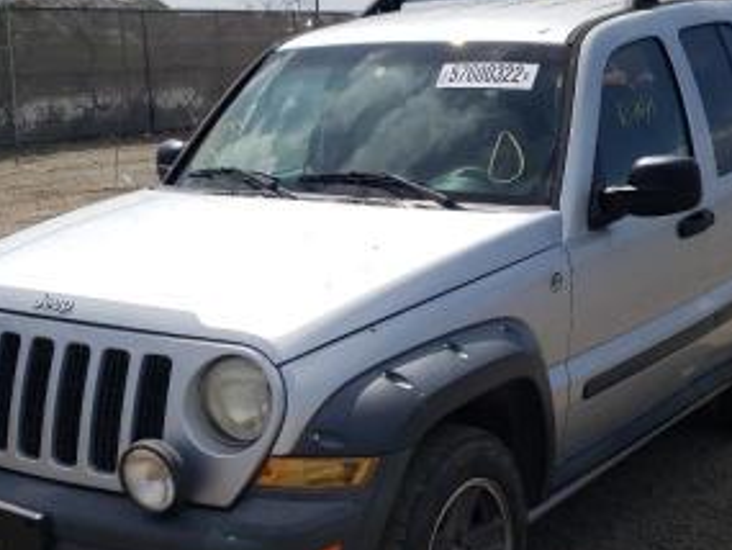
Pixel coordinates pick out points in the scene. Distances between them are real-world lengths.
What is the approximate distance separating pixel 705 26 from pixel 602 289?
1636 mm

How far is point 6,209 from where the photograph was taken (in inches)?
548

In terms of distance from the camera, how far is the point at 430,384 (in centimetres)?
326

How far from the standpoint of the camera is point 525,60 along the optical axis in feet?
14.2

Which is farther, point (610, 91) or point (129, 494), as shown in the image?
point (610, 91)

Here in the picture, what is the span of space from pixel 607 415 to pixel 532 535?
71 centimetres

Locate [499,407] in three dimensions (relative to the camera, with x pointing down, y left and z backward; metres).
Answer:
(0.40, -0.40, -3.73)

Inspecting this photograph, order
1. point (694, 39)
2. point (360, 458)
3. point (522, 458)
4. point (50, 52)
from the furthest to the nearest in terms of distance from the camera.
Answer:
point (50, 52) → point (694, 39) → point (522, 458) → point (360, 458)

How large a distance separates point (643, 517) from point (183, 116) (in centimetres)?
2151

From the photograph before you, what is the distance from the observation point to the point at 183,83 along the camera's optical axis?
82.9 feet

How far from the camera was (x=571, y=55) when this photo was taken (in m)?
4.30

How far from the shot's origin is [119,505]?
3165 mm

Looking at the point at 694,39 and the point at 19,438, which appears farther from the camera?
the point at 694,39

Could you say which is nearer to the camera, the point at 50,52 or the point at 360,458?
the point at 360,458

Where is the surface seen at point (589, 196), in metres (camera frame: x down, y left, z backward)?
(-0.25, -0.72, -4.10)

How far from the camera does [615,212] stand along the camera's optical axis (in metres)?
4.09

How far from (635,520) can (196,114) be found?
21.8 meters

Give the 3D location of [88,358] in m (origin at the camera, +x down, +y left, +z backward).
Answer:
(0.22, 0.73, -3.29)

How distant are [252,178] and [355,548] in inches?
68.4

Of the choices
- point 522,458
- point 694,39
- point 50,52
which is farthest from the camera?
point 50,52

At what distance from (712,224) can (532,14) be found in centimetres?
106

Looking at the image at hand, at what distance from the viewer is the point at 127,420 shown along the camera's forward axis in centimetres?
318

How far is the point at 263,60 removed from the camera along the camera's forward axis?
5126 millimetres
